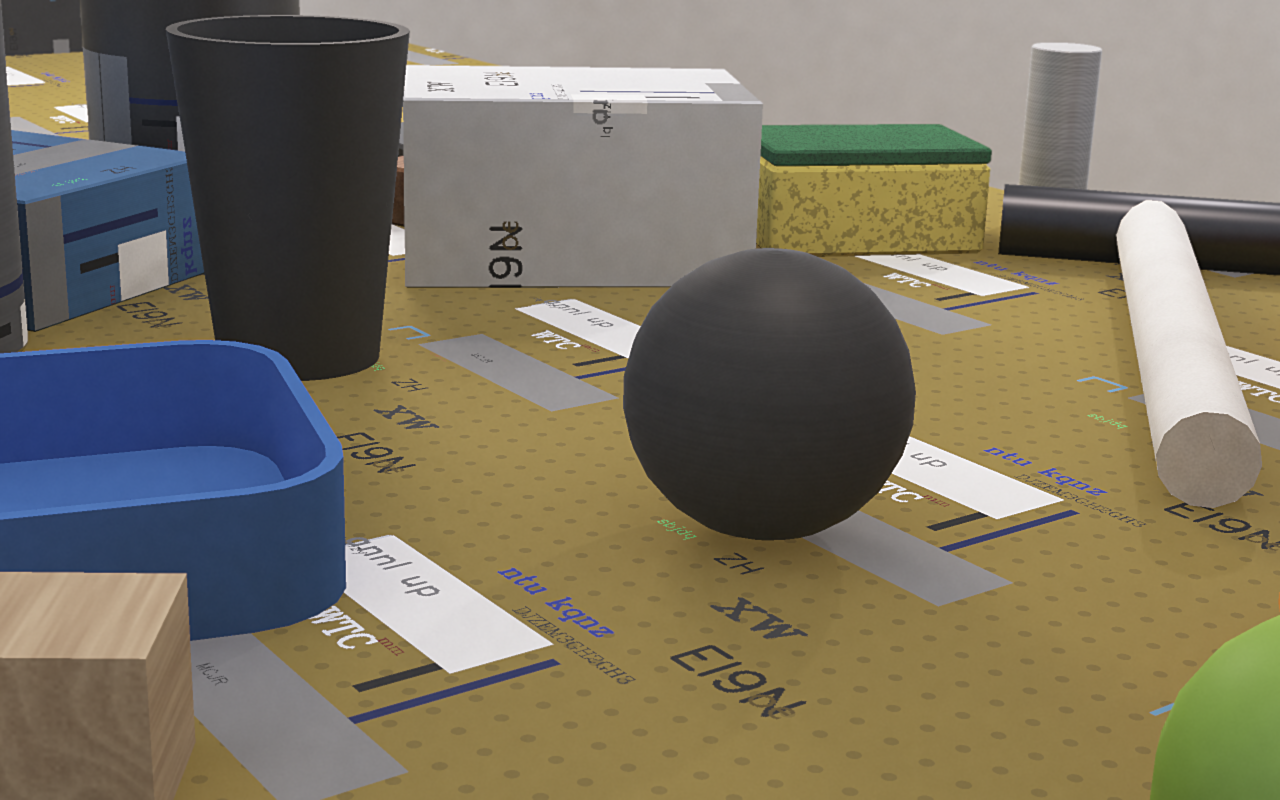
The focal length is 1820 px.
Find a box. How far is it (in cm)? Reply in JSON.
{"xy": [575, 175], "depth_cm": 62.0}
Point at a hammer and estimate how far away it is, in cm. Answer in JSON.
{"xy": [1166, 312], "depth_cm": 53.1}
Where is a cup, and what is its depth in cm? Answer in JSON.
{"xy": [293, 178], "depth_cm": 49.9}
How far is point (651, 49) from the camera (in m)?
3.640
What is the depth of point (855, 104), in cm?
353.2
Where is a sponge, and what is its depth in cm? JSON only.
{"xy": [872, 190], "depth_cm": 68.0}
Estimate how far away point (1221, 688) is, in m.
0.255
